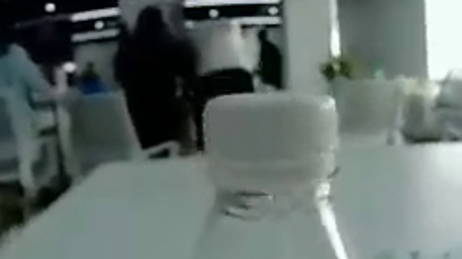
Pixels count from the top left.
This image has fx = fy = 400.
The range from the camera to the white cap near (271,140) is 8.6 centimetres.
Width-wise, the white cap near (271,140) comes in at 3.0 centimetres.
